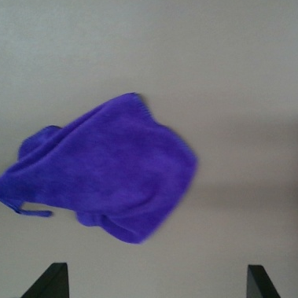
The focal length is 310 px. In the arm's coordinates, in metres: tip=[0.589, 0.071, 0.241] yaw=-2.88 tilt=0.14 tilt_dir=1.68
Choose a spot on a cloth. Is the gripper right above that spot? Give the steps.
Cloth: at (97, 167)
Going straight down, the gripper lands at: (174, 159)
Offset right in the picture ~ -0.100 m
Offset up in the picture ~ -0.006 m
Picture right, in the arm's axes = (cos(yaw), sin(yaw)) = (cos(-2.88), sin(-2.88)) = (-0.966, -0.259)
Picture up, in the arm's axes = (-sin(yaw), cos(yaw)) = (0.259, -0.966)
Move = offset right * picture right + offset up * picture up = -0.100 * (-0.966, -0.259) + (-0.006) * (0.259, -0.966) = (0.095, 0.032) m
Goal = tip + move = (0.589, 0.071) + (0.095, 0.032) = (0.684, 0.103) m
Distance to move = sqrt(0.095**2 + 0.032**2) = 0.100 m
Lined up (within 0.02 m)? 0.100 >= 0.02, so no
